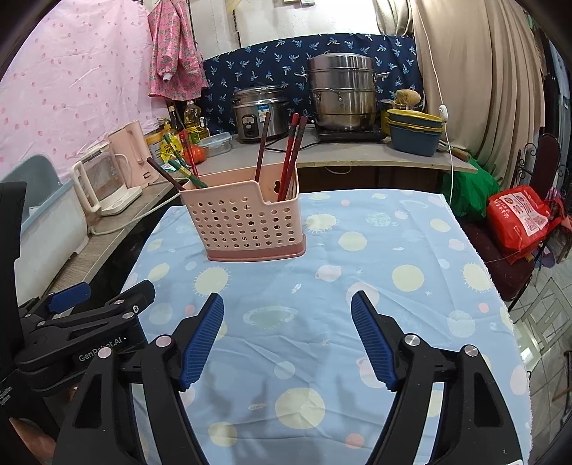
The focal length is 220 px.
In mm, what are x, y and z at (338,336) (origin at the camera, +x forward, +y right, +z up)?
(250, 63, -117)

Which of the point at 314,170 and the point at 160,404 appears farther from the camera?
the point at 314,170

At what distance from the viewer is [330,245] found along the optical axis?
381mm

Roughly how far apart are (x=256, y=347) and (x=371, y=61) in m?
0.951

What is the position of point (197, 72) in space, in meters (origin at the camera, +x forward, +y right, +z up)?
(0.846, -0.475, 0.890)

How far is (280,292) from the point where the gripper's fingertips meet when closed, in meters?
0.195

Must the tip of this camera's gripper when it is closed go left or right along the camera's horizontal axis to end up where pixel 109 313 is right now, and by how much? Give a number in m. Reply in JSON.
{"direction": "left", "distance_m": 0.101}

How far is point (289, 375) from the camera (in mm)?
219

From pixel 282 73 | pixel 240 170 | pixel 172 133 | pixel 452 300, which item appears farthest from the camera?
pixel 282 73

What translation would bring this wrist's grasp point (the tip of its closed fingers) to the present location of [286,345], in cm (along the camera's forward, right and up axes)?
(12.2, -0.2, -9.2)

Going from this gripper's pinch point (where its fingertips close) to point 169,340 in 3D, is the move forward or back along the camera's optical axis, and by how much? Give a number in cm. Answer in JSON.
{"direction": "back", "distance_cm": 6.2}

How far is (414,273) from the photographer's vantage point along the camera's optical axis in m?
0.302

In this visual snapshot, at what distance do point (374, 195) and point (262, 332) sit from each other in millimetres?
403

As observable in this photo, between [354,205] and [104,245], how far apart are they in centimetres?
59.5

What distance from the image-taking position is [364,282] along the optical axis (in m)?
0.307

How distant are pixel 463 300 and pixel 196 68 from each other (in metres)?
1.366

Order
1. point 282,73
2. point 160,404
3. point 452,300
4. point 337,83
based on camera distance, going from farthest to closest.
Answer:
point 282,73 > point 337,83 > point 452,300 > point 160,404

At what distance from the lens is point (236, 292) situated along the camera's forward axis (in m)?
0.330

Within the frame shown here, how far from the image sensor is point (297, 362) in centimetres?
23.1

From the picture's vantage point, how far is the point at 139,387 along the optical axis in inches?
8.04

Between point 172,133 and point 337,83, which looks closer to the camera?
point 337,83

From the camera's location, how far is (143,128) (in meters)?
0.876

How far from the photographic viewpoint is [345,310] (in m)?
0.277

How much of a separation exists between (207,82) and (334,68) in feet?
2.484

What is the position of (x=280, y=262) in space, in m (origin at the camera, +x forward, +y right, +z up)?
(0.369, -0.012, -0.035)

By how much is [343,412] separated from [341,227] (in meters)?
0.320
